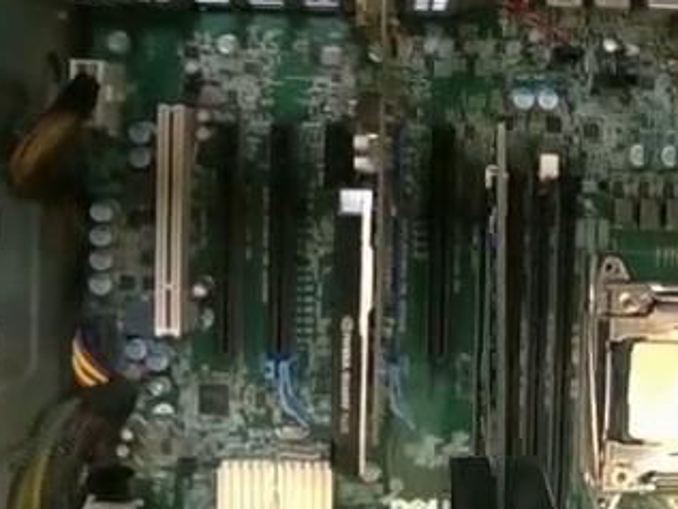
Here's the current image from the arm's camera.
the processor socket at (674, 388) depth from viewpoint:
12.5 in.
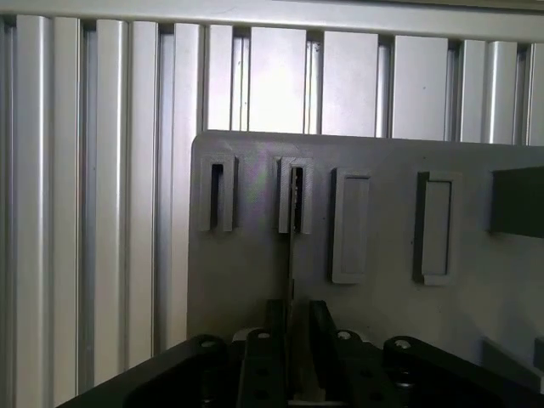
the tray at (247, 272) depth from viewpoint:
6.8 in.
